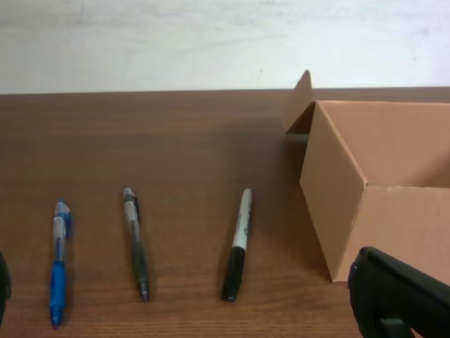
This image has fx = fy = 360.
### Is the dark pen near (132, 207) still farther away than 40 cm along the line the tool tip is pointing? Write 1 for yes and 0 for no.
0

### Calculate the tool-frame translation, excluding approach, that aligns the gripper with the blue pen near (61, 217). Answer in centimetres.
Go 12.0 cm left and 14.4 cm down.

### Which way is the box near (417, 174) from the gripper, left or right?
Right!

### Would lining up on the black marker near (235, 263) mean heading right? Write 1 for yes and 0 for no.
1

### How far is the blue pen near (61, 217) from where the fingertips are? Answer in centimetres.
I estimate 27.8 cm.

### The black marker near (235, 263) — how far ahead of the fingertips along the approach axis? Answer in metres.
0.151 m in the pointing direction.

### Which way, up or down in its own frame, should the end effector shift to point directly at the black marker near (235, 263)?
Shift down.

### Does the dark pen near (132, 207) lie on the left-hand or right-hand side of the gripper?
The answer is left.

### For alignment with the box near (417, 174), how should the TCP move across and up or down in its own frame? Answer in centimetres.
Shift 25.1 cm right and 12.6 cm down.

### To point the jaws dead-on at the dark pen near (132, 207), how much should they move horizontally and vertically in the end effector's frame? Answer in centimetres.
Shift 5.3 cm left and 14.3 cm down.

